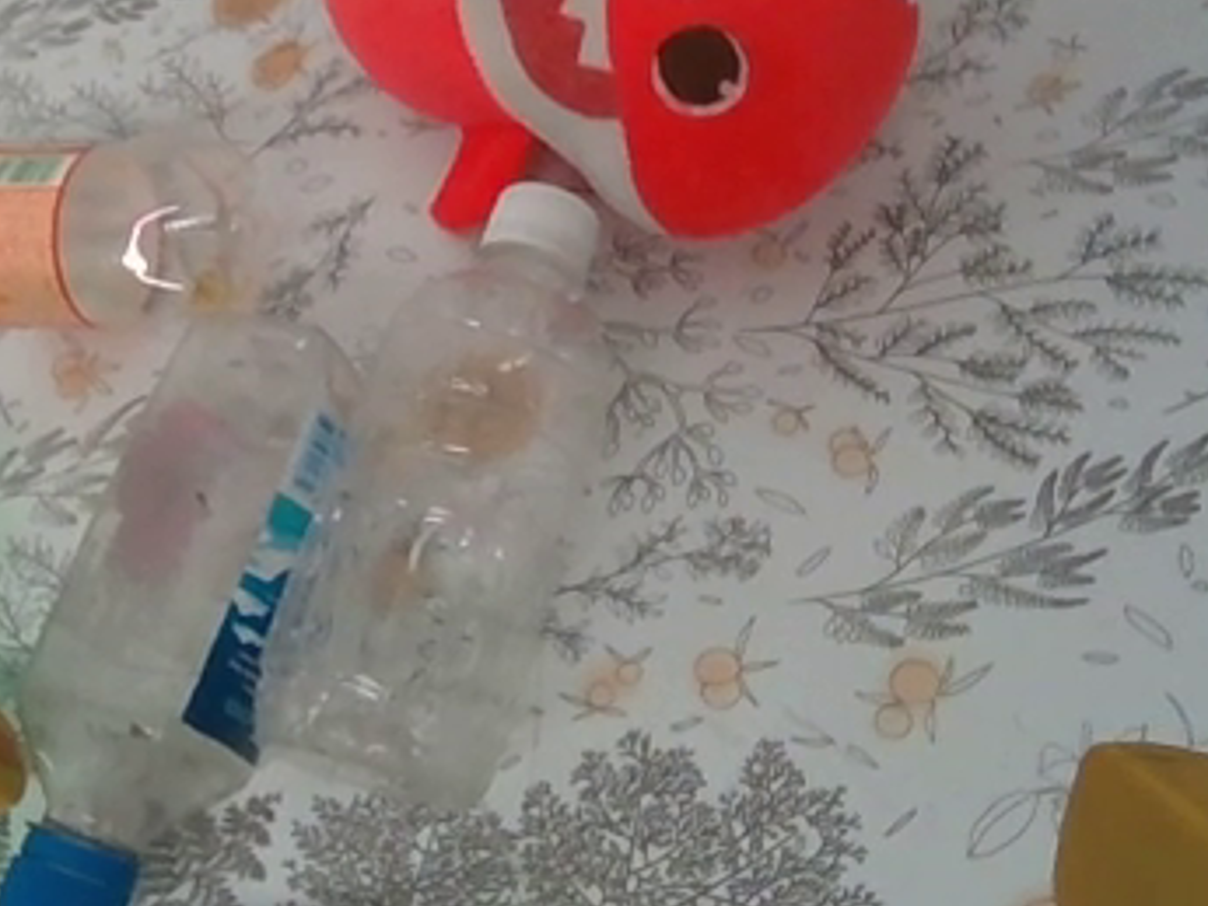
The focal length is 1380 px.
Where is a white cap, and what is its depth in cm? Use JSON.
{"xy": [544, 225], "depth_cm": 37.6}
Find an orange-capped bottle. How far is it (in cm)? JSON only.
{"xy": [33, 229], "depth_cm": 40.6}
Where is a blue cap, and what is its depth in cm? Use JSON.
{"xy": [68, 886], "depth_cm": 32.2}
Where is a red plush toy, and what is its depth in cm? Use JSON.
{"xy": [698, 5], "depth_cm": 34.6}
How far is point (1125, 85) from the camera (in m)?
0.400
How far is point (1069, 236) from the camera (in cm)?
38.1
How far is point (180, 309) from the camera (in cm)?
42.1
